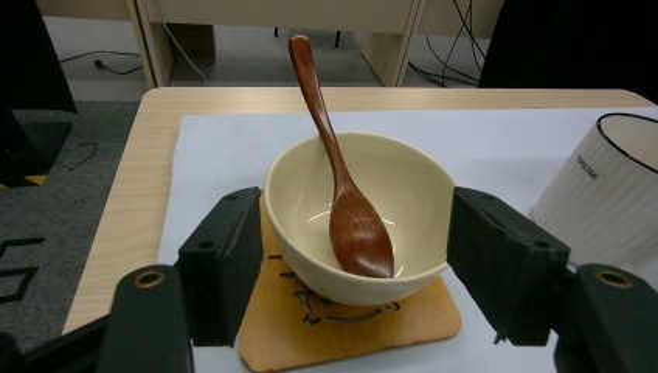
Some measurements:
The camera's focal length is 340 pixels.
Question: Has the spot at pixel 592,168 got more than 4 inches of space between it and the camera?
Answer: Yes.

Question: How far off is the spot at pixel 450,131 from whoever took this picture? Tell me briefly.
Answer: Roughly 15.4 inches from the viewpoint.

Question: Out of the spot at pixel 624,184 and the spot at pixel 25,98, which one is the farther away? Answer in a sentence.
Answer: The spot at pixel 25,98, it's more distant.

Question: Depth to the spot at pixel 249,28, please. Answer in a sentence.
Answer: It's 90.7 inches away.

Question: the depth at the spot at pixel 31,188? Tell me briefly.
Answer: 42.8 inches from the camera.

